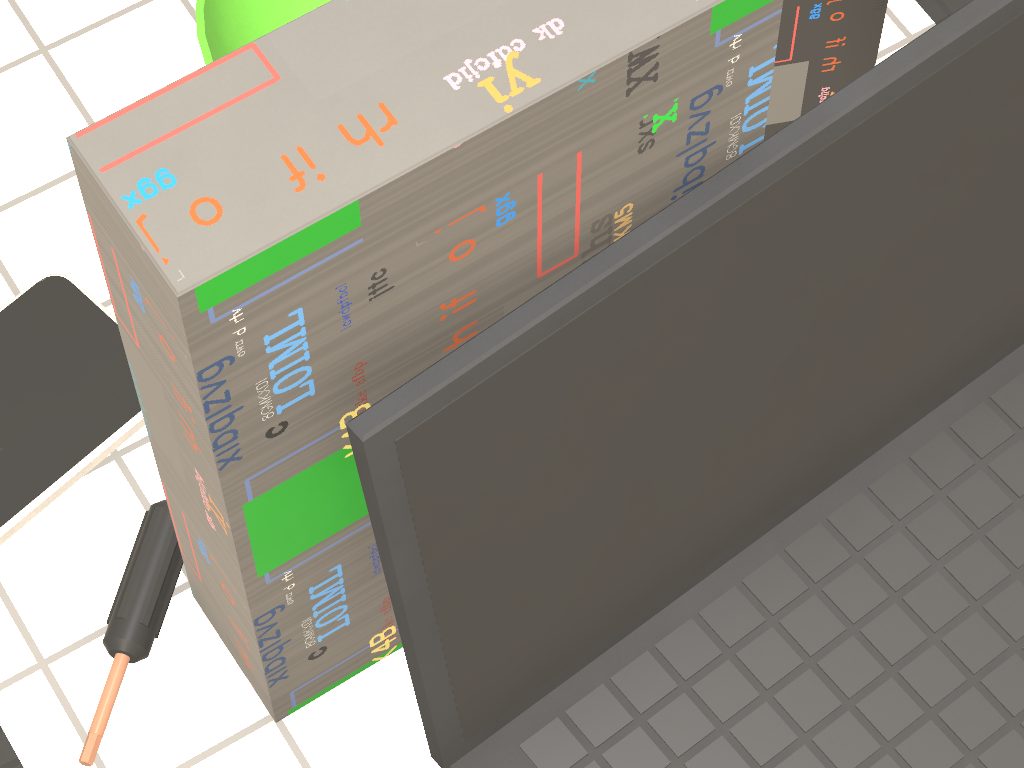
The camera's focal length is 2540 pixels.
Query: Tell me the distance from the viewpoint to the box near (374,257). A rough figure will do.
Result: Looks like 64 centimetres.
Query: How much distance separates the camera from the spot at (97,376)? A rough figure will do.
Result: 90 centimetres or so.
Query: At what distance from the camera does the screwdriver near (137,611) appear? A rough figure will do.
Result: 84 centimetres, roughly.
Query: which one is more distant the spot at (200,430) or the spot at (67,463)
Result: My answer is the spot at (67,463).
